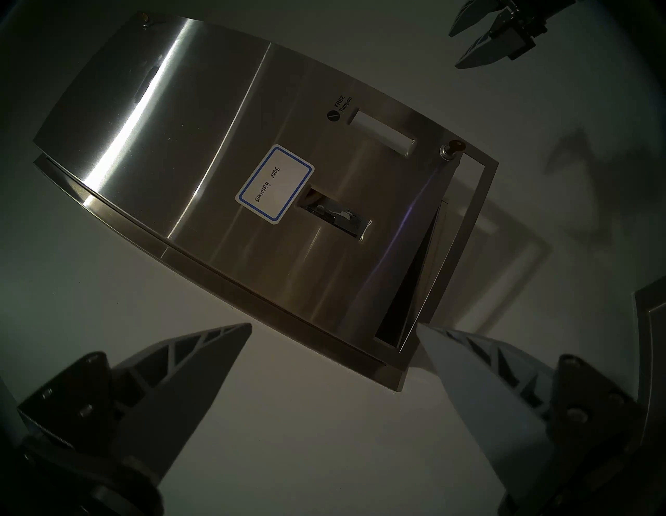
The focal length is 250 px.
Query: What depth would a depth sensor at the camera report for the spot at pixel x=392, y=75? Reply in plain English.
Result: About 0.540 m.
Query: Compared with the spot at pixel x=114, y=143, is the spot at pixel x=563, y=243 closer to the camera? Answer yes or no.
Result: No.
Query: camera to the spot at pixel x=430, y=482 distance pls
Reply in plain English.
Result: That's 0.280 m.
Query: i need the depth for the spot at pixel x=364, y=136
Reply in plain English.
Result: Around 0.301 m.
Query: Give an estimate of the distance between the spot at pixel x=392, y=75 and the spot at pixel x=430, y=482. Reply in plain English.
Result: About 0.764 m.
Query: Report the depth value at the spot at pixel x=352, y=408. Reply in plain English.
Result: Roughly 0.300 m from the viewpoint.
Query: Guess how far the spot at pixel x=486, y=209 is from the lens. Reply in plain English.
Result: I'd estimate 0.534 m.
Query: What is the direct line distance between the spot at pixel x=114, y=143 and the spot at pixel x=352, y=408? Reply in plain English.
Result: 0.469 m
